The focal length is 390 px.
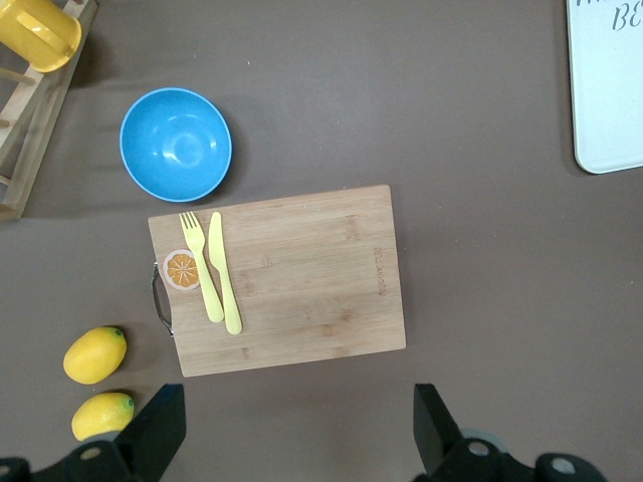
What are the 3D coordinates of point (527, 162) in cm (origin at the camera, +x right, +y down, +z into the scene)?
(27.9, -11.4, 53.1)

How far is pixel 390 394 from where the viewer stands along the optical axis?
1.928 ft

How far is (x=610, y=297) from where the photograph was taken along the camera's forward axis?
1.862 ft

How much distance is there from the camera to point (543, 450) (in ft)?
2.000

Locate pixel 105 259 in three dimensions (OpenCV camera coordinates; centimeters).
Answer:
(-30.8, 2.0, 54.4)

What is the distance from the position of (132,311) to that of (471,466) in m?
0.560

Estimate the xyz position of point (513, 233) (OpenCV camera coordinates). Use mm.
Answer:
(267, -17, 548)

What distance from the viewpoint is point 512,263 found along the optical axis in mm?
556

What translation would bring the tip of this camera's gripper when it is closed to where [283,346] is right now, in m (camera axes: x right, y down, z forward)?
(-0.048, 0.084, 0.394)

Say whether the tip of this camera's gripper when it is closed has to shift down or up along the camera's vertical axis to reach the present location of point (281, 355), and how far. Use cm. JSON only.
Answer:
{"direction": "down", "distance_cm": 9.7}

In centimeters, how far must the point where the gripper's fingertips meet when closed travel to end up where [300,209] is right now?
37.5

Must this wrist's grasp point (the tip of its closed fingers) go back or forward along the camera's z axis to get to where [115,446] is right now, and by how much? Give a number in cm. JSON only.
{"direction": "back", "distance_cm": 5.8}

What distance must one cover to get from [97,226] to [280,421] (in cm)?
38.9

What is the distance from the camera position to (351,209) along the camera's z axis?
52.3cm

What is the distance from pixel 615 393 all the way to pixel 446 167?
44.2cm

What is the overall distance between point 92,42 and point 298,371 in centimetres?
52.3

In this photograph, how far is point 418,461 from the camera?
1.996 ft

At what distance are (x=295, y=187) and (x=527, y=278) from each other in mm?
358

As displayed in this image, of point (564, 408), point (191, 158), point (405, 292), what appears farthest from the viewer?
point (564, 408)

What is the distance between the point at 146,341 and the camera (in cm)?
56.7

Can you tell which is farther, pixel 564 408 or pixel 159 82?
pixel 564 408

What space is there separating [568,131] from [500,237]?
0.550ft

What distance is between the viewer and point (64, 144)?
1.691 ft

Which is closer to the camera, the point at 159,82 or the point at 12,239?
the point at 159,82

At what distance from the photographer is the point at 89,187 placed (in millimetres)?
526

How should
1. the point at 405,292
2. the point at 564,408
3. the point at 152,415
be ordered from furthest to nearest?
the point at 564,408 > the point at 405,292 > the point at 152,415

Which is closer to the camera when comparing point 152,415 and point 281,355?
point 152,415
